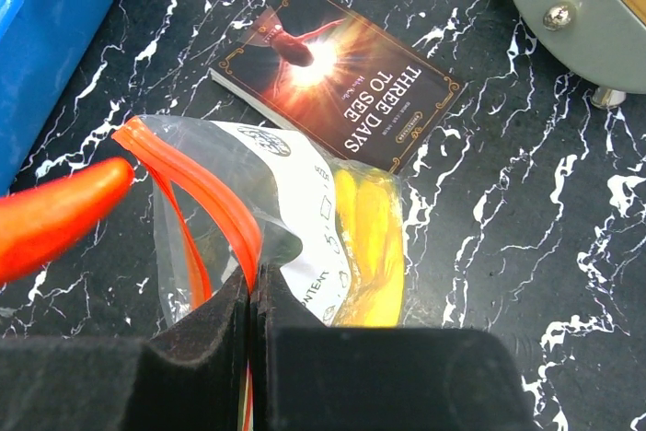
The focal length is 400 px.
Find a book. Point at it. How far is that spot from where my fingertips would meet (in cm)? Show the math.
Where the fingertips would meet: pixel (253, 271), depth ≈ 14.9 cm
Book: pixel (339, 83), depth ≈ 38.6 cm
Ahead = object depth − fingertip depth = 38.6 − 14.9 = 23.7 cm
Right of the fingertips ≈ 7.0 cm
Down from the fingertips ≈ -15.5 cm
Total distance = √(ahead² + right² + down²) = √(23.7² + 7.0² + (-15.5)²) = 29.2 cm
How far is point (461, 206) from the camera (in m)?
0.369
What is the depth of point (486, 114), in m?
0.384
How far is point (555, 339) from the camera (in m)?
0.342
